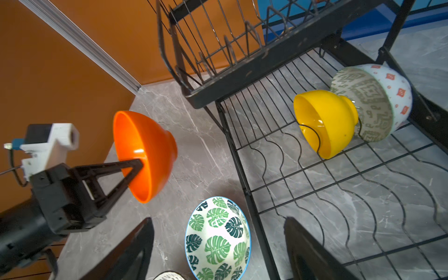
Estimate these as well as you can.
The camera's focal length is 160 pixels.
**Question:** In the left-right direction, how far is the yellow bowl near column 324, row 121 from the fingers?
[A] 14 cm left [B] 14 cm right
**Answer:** [B] 14 cm right

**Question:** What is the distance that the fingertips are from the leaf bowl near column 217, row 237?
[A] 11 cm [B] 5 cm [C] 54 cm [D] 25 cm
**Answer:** [D] 25 cm

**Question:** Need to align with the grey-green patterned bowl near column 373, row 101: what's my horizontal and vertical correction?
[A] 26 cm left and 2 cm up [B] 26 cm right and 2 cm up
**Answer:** [B] 26 cm right and 2 cm up

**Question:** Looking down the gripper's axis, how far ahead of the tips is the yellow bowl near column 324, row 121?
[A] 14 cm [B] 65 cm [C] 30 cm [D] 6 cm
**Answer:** [A] 14 cm

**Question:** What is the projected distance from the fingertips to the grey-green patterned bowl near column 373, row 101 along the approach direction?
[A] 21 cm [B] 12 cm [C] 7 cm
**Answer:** [A] 21 cm

